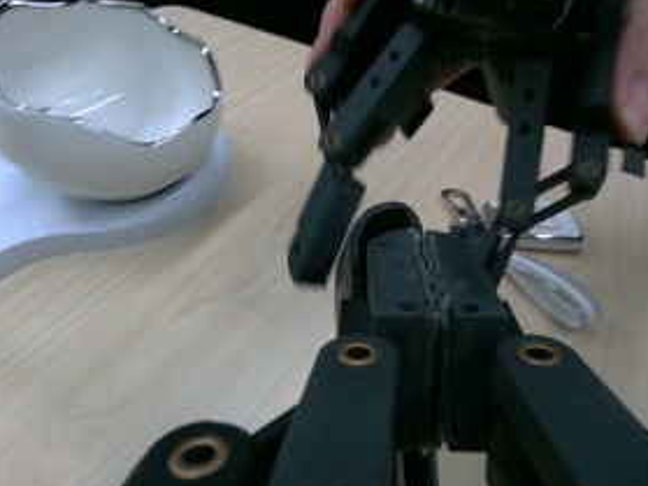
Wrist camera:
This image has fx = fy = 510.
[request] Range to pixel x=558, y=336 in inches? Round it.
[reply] 11 inches
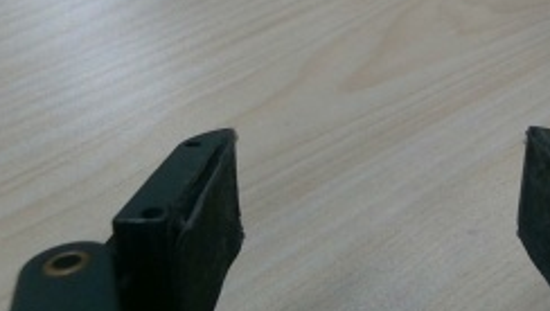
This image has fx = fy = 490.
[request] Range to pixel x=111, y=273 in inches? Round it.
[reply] 3 inches
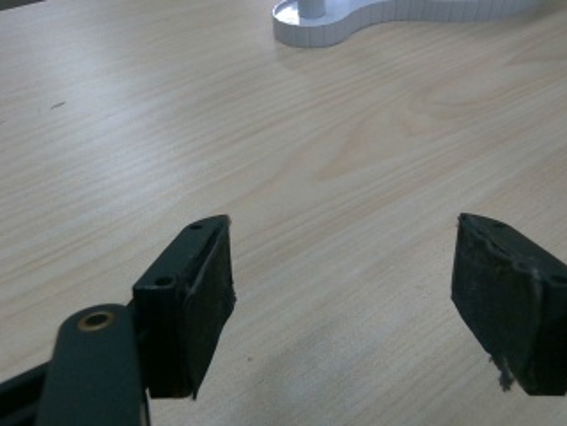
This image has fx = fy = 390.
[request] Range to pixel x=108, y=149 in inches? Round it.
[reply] 8 inches
